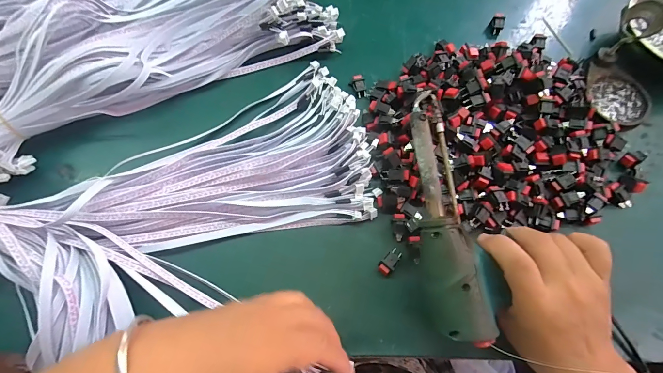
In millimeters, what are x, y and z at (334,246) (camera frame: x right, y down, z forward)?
(3, 57, 299)

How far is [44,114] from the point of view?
0.313 metres

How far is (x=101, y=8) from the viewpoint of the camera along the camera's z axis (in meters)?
0.349

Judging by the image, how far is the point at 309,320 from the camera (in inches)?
8.65

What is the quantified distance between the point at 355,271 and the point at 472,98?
0.681 ft

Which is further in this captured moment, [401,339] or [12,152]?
[12,152]

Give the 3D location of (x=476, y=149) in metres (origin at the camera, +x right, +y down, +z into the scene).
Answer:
(0.141, -0.036, 0.307)

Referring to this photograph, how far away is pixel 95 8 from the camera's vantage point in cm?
34.6

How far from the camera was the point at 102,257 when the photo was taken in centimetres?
26.0

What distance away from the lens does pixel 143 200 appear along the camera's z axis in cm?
28.7

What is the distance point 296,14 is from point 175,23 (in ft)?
0.459

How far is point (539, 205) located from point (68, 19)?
0.506 meters

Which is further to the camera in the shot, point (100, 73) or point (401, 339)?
point (100, 73)

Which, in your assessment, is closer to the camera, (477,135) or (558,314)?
(558,314)

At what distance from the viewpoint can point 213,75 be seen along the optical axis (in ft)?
1.179

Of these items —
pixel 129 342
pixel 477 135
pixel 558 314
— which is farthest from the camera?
pixel 477 135

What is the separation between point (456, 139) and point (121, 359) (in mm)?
316

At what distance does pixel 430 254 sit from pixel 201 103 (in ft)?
0.968

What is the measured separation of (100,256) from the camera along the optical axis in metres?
0.260

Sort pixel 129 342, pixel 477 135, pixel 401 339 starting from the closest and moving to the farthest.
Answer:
pixel 129 342, pixel 401 339, pixel 477 135

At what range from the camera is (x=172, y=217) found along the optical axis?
293mm

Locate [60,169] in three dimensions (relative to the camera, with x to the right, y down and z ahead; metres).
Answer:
(-0.289, -0.018, 0.336)

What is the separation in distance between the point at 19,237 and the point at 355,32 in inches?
15.43
